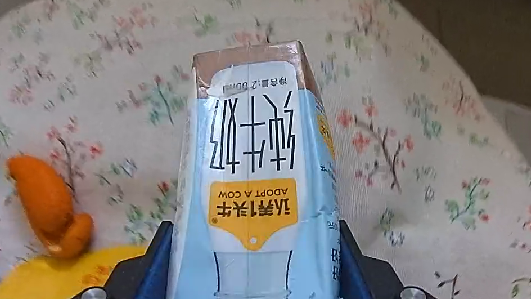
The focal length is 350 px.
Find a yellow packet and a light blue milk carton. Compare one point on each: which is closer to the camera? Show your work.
Yellow packet: at (92, 268), depth ≈ 17.1 cm
Light blue milk carton: at (255, 166), depth ≈ 11.2 cm
Depths: 11.2 < 17.1
Closer: light blue milk carton
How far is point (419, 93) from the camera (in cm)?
25.2
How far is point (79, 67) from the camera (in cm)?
25.2
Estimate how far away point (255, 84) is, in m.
0.131
